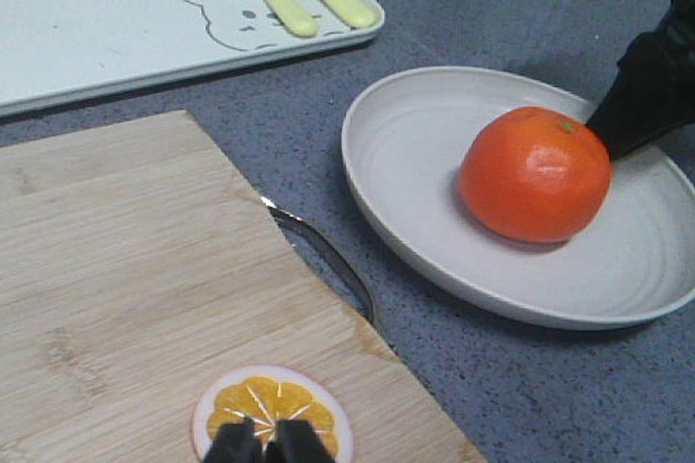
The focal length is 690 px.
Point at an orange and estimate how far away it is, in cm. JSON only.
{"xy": [536, 172], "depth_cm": 32.9}
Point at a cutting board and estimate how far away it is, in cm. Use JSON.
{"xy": [30, 306], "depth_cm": 27.2}
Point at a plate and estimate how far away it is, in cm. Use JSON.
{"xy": [639, 261], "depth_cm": 37.1}
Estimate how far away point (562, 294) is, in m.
0.347
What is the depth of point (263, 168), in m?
0.378
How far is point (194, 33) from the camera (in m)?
0.448
